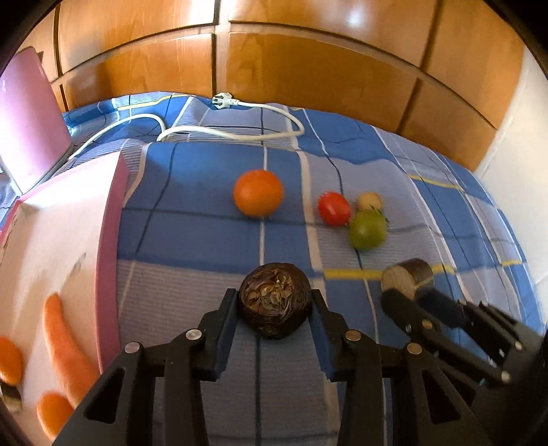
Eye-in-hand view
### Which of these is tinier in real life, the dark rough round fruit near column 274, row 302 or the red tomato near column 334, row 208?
The red tomato

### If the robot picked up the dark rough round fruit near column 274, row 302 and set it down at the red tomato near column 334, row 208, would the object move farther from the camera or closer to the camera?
Farther

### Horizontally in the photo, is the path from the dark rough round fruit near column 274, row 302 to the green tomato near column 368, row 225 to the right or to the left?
Right

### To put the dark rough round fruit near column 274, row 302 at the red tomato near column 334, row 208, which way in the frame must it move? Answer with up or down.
Up

